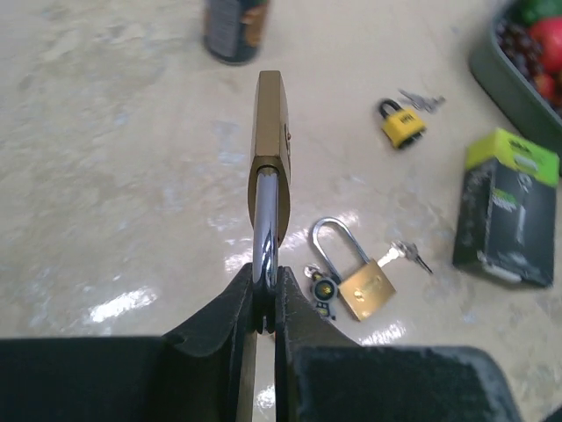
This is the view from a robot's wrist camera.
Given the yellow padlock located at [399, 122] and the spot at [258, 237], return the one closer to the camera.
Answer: spot at [258, 237]
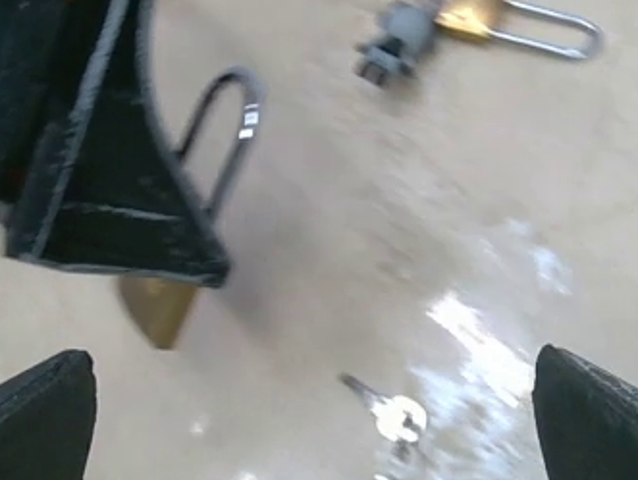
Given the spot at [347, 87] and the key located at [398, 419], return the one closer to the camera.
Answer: key located at [398, 419]
